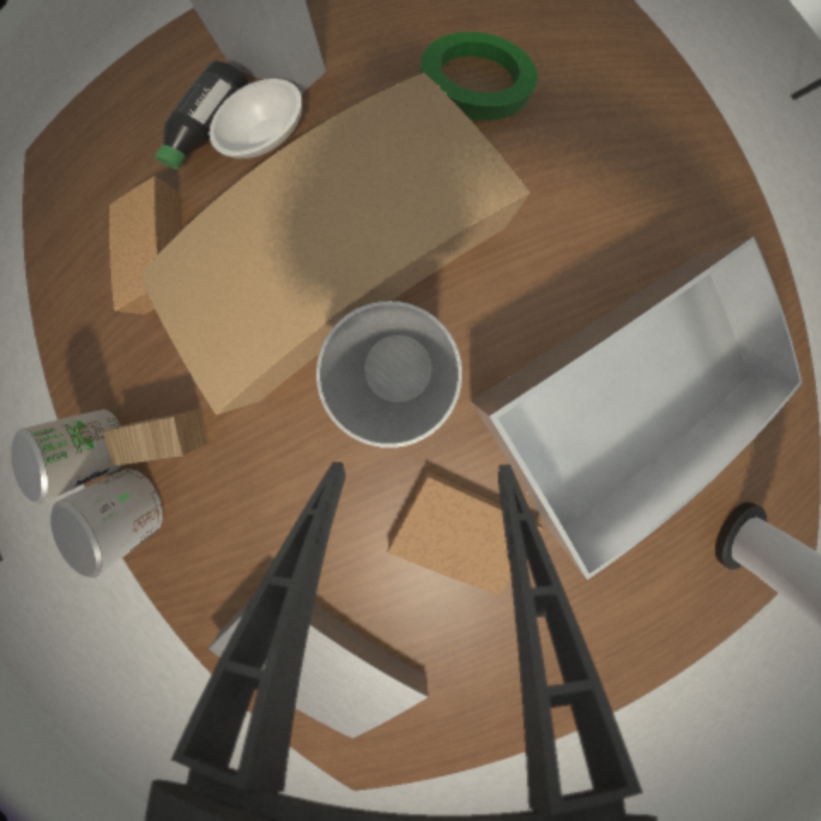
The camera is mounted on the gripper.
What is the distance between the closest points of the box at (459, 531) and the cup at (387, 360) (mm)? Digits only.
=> 59
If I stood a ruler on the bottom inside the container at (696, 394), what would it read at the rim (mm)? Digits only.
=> 78
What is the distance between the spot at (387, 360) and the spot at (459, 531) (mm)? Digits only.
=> 156
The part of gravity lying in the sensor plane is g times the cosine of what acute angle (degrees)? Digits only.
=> 82
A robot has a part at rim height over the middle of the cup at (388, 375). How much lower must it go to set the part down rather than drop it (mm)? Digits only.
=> 109
